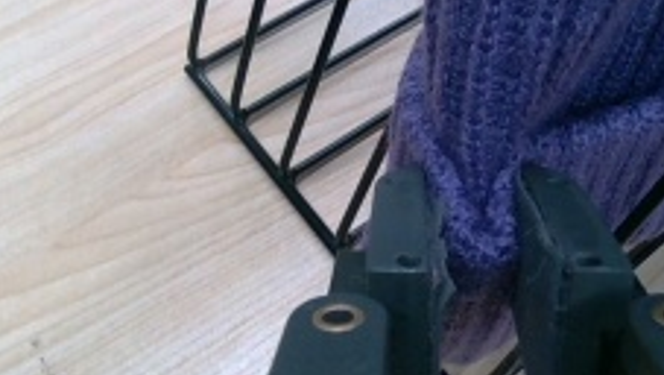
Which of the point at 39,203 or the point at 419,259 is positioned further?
the point at 39,203

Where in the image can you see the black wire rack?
(288, 51)

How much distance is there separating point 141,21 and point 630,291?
237 millimetres

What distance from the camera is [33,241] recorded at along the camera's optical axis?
0.716ft

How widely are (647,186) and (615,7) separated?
46 mm

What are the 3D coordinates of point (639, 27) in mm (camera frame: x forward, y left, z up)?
(86, -44, 23)

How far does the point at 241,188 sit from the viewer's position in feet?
0.72

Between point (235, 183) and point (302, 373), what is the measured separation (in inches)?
6.48

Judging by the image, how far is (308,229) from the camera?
21.1cm

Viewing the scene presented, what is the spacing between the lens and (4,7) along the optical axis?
273 millimetres

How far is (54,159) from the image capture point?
0.23 meters

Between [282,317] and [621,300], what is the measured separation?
141mm

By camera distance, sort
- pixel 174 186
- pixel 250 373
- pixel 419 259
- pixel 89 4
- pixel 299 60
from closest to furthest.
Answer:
pixel 419 259
pixel 250 373
pixel 174 186
pixel 299 60
pixel 89 4

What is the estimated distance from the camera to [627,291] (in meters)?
0.07

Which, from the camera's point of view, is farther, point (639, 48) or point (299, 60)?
point (299, 60)

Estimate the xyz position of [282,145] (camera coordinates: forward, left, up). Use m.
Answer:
(0.228, 0.017, 0.015)

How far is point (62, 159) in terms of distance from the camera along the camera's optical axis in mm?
233

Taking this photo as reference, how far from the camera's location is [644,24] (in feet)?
0.28
